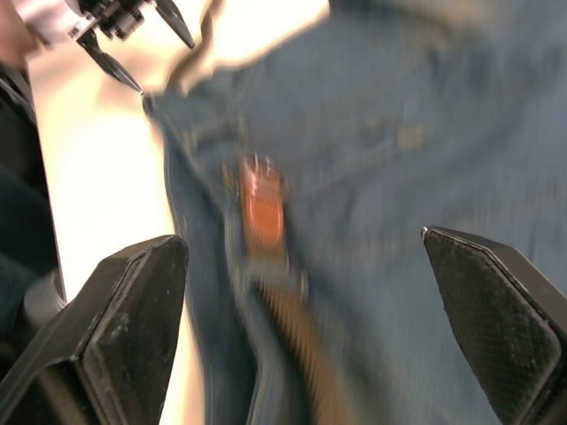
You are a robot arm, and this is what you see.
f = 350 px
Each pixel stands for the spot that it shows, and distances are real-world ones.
How much is the distance from the point at x=167, y=227 to the point at x=548, y=86? Roughly is fine. Roughly 25 cm.
How much is the distance from the point at x=474, y=315 to the point at x=47, y=135? Roughly is fine. Roughly 33 cm.
How much is the distance from the point at x=353, y=278 to the point at x=138, y=17? Roughly is fine. Roughly 27 cm.
How far back from the lens is the point at x=167, y=227? Roughly is fine. Roughly 22 cm.
In this photo, does the point at x=548, y=86 lie less than 11 cm from the point the shot was taken from? (yes/no) No.
How far off is the point at x=353, y=278 from whoever took this picture? Roughly is fine. Roughly 19 cm.
Depth estimate for the point at x=138, y=17, please. Roughly is fine. Roughly 29 cm.
Less than 10 cm from the camera: is that where the point at x=47, y=135 is? (yes/no) No.
